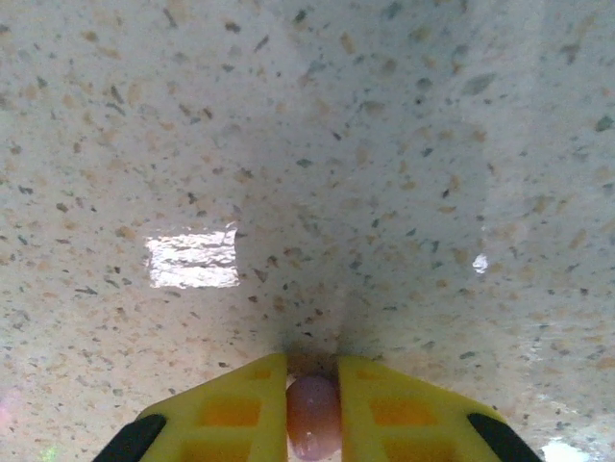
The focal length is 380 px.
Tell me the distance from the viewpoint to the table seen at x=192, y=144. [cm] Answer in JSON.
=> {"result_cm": 6.8}
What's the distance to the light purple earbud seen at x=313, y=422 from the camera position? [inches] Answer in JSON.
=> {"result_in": 3.4}
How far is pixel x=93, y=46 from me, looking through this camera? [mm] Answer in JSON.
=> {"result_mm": 61}
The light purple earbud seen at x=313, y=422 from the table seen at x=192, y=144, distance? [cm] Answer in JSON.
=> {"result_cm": 6.5}
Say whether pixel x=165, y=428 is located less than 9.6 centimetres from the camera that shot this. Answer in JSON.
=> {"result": true}
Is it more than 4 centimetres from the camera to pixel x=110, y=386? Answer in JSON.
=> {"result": true}
